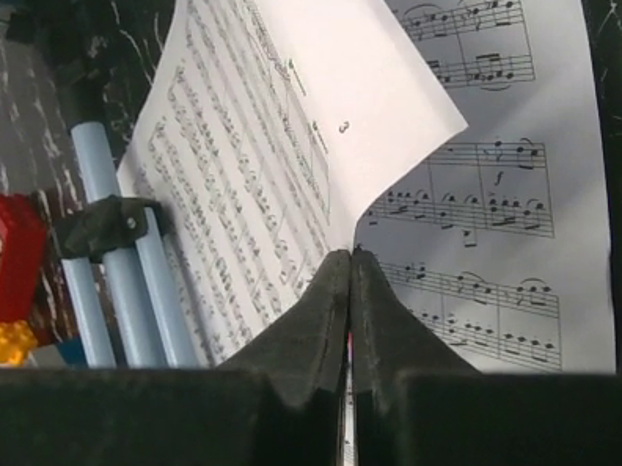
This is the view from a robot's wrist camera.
Between the point at (376, 330) and the point at (570, 256), the one lying at greater depth is the point at (570, 256).
Comparing the point at (536, 110) with the point at (468, 278), the object at greater depth is the point at (468, 278).
As far as I can tell, the point at (77, 7) is 16.9 in from the camera.
